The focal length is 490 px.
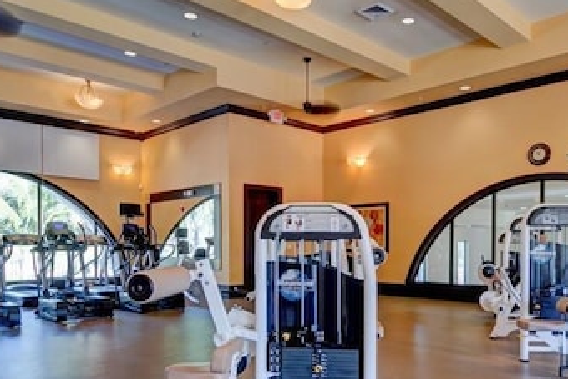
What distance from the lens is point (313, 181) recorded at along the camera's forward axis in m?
11.1

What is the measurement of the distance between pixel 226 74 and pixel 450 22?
146 inches

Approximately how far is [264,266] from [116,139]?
9691 millimetres

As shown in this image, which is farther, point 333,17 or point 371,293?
point 333,17

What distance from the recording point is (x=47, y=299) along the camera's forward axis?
25.0 ft

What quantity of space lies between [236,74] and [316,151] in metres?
3.11

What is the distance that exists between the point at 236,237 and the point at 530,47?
19.8 feet

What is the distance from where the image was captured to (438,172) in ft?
29.8

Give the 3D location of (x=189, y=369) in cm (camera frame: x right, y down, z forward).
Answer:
(-47, 92, 242)

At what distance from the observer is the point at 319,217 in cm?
300

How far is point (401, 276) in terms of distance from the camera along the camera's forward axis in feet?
31.0

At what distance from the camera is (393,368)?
4.15 metres

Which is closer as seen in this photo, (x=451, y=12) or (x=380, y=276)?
(x=451, y=12)

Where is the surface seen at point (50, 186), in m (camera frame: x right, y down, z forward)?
(-4.88, 0.00, 10.81)

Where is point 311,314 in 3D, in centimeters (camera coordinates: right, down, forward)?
(19, 83, 313)

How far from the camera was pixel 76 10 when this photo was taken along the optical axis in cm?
688

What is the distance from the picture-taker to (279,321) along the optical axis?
10.3 ft

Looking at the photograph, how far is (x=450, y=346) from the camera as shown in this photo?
4970mm

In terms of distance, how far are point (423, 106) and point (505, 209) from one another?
260cm

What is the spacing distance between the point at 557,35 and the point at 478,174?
100 inches

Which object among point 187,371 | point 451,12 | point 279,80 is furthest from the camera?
point 279,80

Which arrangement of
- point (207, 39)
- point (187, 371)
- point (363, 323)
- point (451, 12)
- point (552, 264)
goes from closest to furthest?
point (187, 371) < point (363, 323) < point (552, 264) < point (451, 12) < point (207, 39)

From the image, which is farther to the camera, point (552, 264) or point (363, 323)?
point (552, 264)
